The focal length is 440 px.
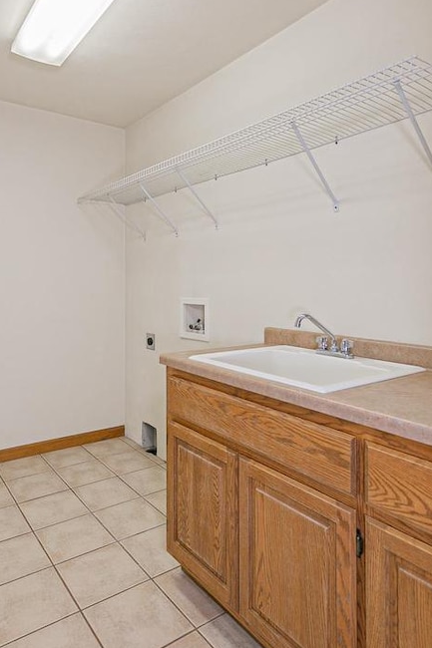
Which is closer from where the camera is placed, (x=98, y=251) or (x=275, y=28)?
(x=275, y=28)

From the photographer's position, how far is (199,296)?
2.62 metres

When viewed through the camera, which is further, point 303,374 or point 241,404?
point 303,374

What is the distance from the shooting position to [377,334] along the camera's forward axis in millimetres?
1734

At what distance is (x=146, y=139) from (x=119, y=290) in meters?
1.16

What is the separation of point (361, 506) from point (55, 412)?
8.28 feet

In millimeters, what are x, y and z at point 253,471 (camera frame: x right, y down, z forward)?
(111, 448, 1442)

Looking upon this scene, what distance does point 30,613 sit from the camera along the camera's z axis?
5.47ft

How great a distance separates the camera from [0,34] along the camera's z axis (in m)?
1.92

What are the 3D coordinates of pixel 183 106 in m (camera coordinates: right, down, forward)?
(-0.21, -1.38, 2.64)

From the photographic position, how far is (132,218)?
325cm

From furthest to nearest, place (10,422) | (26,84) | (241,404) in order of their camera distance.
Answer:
(10,422)
(26,84)
(241,404)

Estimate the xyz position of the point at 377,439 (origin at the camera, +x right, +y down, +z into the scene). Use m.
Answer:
(0.37, 0.26, 1.09)

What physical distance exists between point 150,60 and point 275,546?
2.31m

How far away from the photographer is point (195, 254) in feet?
8.66

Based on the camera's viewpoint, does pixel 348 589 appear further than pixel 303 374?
No

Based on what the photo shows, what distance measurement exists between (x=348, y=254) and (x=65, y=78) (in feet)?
6.34

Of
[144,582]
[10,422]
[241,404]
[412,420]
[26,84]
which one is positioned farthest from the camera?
[10,422]

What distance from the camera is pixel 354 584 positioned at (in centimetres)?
116

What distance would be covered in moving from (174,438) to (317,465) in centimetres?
73

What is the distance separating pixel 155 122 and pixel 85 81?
60 cm

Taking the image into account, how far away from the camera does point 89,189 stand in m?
3.15

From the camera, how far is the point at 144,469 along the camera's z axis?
290cm
